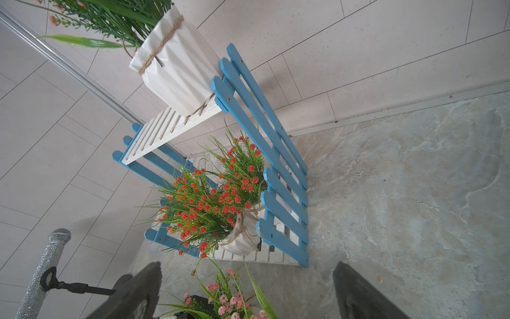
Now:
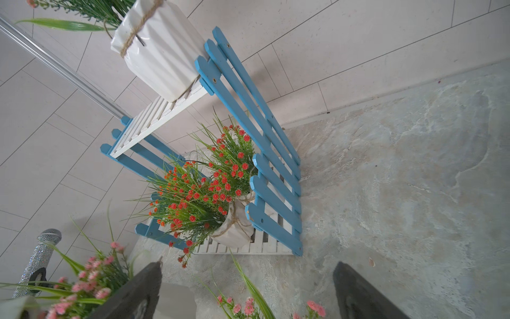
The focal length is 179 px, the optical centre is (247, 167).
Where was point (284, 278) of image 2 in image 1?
[290, 288]
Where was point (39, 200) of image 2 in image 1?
[50, 200]
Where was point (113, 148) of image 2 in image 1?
[124, 156]
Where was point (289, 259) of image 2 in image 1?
[296, 270]
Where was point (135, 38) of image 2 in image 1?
[153, 59]
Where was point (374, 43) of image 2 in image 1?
[386, 57]
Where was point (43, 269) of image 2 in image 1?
[54, 268]
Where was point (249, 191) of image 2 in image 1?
[258, 202]
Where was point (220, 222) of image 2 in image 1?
[227, 231]
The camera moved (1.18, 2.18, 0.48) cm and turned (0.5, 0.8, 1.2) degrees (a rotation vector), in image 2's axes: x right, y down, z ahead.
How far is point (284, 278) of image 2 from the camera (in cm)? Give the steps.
In image 1: (290, 288)
Lens distortion: small, but non-square pixels can throw off triangulation
Depth by eye ≈ 31.8 cm
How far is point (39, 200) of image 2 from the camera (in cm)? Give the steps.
In image 1: (50, 200)
Lens distortion: small
Without the rotation = (50, 200) rotated by (-0.5, -0.8, -1.2) degrees = (45, 206)
Parallax in x = 45 - 39 = 6 px, too small to triangulate
Depth by eye ≈ 59.0 cm
